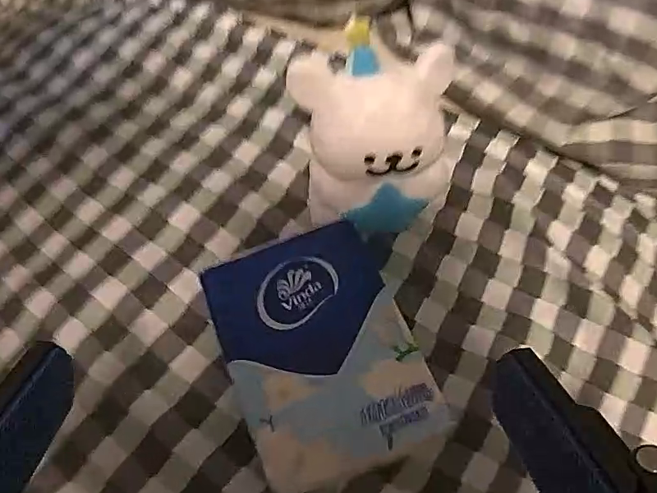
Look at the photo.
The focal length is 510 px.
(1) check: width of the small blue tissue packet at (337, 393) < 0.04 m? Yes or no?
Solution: No.
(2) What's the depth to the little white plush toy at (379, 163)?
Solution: 0.155 m.
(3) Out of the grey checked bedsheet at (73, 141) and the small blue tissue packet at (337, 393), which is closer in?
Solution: The small blue tissue packet.
